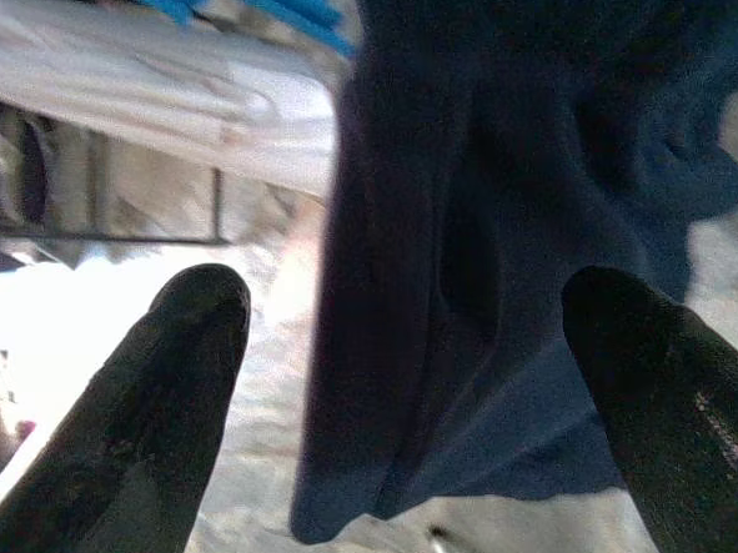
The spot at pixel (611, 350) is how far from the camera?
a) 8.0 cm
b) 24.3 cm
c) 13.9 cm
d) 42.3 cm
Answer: a
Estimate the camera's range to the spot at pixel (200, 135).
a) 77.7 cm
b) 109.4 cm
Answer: a
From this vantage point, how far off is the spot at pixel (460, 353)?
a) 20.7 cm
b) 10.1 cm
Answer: b
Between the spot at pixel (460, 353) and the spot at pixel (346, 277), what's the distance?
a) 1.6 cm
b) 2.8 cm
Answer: b
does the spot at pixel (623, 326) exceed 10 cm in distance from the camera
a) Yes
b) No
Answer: b
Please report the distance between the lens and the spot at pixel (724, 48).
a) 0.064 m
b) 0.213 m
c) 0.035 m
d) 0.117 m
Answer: d
